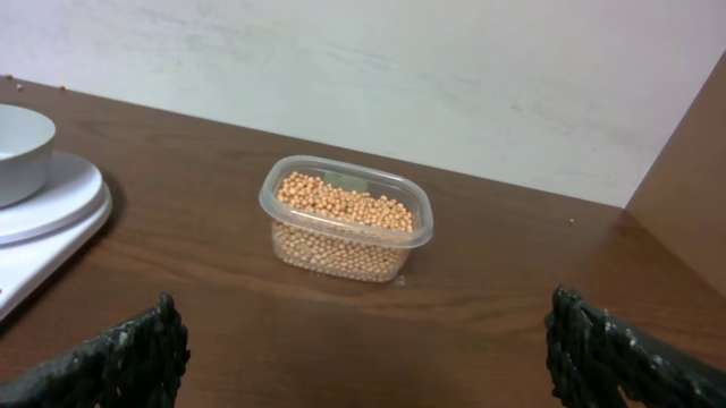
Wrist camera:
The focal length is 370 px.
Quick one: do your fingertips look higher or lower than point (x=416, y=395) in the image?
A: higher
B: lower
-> A: higher
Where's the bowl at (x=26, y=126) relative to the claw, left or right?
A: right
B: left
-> B: left
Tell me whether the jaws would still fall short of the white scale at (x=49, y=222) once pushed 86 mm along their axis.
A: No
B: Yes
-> B: Yes
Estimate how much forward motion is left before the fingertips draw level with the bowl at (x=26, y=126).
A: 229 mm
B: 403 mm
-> A: 229 mm
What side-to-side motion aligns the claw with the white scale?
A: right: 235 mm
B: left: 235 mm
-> B: left: 235 mm
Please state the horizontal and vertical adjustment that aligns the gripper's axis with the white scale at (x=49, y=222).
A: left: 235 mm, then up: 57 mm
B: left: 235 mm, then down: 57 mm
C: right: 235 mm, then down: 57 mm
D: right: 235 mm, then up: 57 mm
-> B: left: 235 mm, then down: 57 mm
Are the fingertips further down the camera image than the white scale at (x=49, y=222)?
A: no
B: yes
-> B: yes
